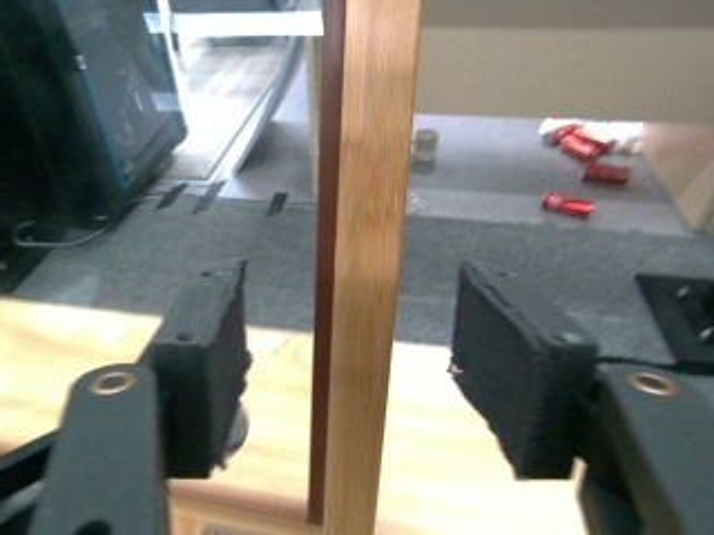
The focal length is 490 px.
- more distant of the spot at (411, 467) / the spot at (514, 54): the spot at (514, 54)
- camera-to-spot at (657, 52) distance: 4ft
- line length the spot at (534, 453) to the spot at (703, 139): 6ft
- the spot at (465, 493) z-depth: 1ft
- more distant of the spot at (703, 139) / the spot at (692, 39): the spot at (703, 139)
